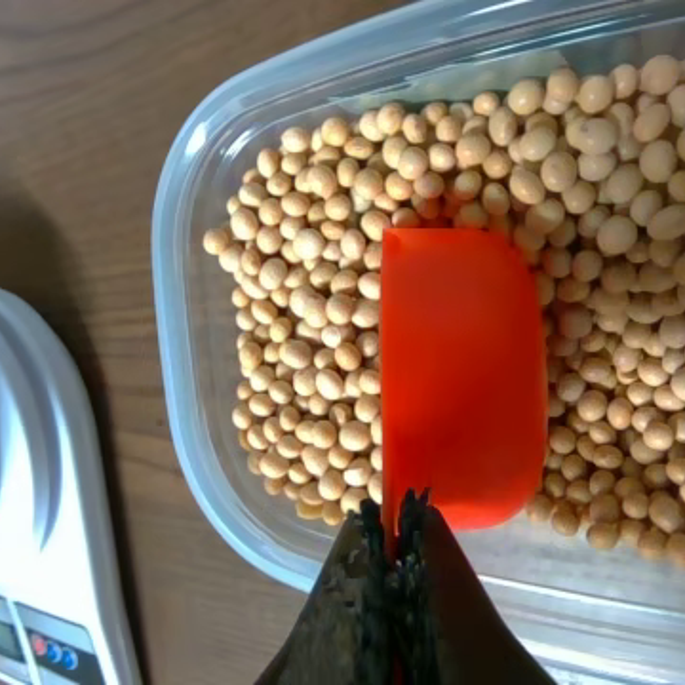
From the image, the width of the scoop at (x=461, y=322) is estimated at 30 millimeters.
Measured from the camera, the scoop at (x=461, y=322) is 109 millimeters away.
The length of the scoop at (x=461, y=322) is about 55 millimeters.
